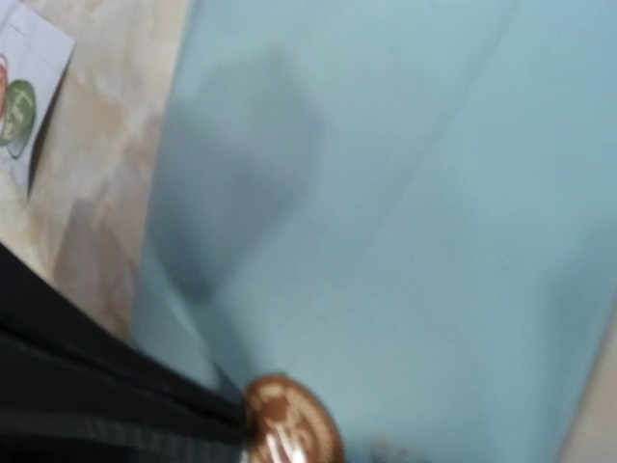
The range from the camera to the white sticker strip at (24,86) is 18.0 centimetres.
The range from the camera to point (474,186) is 7.7 centimetres.
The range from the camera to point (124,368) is 9.2 centimetres.
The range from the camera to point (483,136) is 7.7 centimetres.
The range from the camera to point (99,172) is 14.7 centimetres.
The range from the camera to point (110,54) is 14.5 centimetres.
